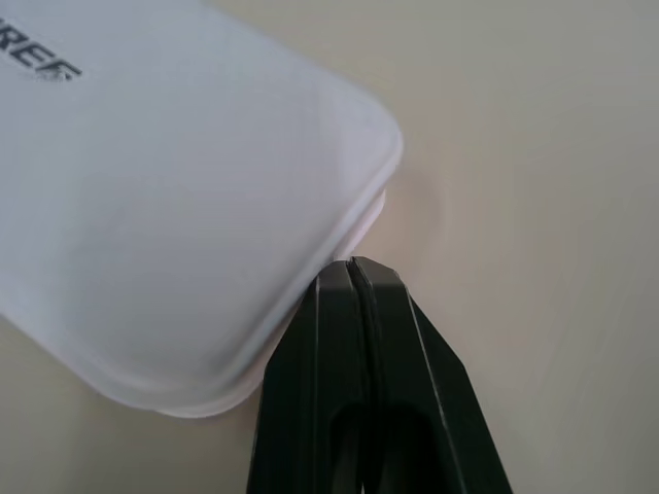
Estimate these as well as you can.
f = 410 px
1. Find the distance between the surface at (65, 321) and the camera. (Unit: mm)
around 80mm
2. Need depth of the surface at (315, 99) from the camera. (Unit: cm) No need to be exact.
around 11cm
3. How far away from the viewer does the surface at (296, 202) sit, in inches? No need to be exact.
around 4in
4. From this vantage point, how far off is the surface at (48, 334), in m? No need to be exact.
around 0.08m
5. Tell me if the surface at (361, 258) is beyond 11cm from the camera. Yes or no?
no
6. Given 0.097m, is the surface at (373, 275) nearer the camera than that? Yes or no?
yes
